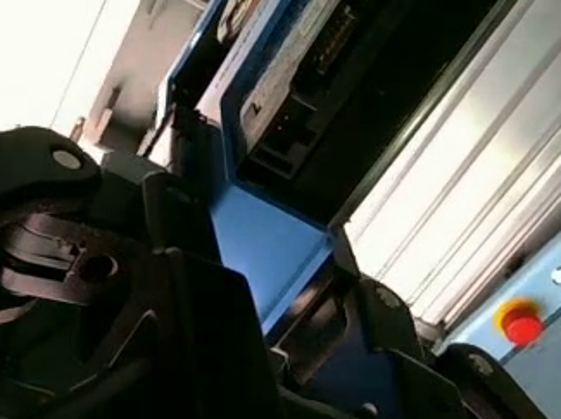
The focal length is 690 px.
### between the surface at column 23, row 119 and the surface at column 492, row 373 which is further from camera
The surface at column 23, row 119

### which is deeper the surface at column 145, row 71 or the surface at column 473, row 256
The surface at column 473, row 256

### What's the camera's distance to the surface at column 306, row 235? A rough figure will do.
131 millimetres

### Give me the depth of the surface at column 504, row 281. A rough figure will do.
577 millimetres

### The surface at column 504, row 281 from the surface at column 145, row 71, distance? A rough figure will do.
331 millimetres

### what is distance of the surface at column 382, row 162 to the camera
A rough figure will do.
134 millimetres

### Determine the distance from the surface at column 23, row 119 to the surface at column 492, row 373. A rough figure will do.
451 millimetres

